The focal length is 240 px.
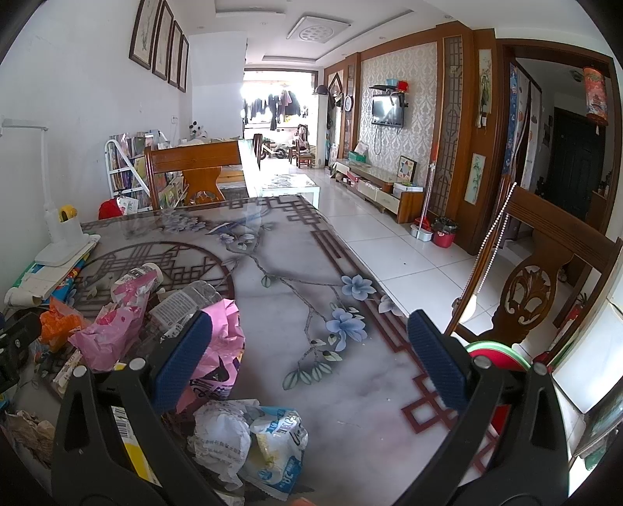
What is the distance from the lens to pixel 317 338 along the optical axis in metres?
0.286

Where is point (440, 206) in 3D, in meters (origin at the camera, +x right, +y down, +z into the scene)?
(1.367, -0.389, 2.221)

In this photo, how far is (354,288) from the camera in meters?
0.377

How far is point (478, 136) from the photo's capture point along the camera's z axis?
1634 mm

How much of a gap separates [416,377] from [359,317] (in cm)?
12.0

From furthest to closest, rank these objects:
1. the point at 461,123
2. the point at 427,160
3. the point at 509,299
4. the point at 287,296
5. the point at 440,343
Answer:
the point at 427,160 → the point at 461,123 → the point at 509,299 → the point at 287,296 → the point at 440,343

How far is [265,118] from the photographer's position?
4639mm

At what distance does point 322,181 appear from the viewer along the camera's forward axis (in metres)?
3.900

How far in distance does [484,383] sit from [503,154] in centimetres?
243.1

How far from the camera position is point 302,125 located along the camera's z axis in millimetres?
4866

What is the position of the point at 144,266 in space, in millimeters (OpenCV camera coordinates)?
(-278, 38, 332)

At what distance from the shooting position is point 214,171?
2.392ft

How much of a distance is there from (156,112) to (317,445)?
226.8 centimetres

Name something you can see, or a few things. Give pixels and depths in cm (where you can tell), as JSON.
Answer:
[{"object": "pink bag", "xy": [222, 350], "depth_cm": 17.8}, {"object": "wooden chair", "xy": [545, 273]}]

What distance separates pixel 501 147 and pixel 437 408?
231.1cm

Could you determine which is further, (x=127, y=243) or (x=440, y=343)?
(x=127, y=243)

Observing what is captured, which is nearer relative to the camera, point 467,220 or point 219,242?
point 219,242

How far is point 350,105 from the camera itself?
3.674 meters
